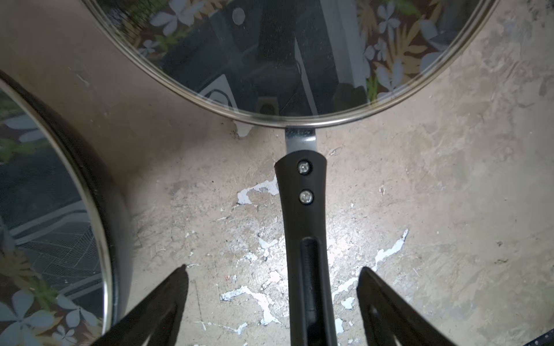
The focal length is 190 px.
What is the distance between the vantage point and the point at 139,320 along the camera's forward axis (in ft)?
0.208

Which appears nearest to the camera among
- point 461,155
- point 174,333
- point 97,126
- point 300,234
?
point 174,333

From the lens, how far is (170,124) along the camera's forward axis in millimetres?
206

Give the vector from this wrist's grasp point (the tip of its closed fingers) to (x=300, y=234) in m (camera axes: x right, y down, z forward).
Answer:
(0.016, -0.013, 0.027)

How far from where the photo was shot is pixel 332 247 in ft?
0.732

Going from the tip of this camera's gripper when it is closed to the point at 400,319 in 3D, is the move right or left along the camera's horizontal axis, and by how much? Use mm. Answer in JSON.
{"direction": "right", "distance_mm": 44}

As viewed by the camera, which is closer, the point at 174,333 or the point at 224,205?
the point at 174,333

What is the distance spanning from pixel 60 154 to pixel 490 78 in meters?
0.402

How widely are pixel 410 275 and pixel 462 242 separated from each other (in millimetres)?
73

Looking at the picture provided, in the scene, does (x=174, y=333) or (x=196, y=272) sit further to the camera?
(x=196, y=272)

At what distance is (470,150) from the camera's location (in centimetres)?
22.6

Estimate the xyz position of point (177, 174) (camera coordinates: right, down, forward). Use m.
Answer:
(-0.106, 0.004, 0.209)

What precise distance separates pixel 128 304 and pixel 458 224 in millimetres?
388

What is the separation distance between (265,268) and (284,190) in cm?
13.1

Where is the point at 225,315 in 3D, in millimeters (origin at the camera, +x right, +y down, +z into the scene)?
(-56, 156, 221)

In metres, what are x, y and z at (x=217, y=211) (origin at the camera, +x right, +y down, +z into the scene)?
(-0.064, 0.043, 0.214)

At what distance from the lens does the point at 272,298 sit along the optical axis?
0.223 meters

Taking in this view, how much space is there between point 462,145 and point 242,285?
0.296 metres

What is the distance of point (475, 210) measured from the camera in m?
0.230

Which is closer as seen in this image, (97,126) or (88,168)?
(88,168)

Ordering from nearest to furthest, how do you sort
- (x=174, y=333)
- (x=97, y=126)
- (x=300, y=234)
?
(x=174, y=333)
(x=300, y=234)
(x=97, y=126)

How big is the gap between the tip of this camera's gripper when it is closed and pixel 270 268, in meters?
0.137

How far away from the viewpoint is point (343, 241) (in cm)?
22.4

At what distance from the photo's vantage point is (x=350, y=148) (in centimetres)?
21.8

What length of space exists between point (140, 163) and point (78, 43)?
0.129 metres

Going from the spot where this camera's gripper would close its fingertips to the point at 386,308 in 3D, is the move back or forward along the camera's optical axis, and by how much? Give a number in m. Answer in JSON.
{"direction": "back", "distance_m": 0.021}

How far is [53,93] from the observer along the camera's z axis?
199mm
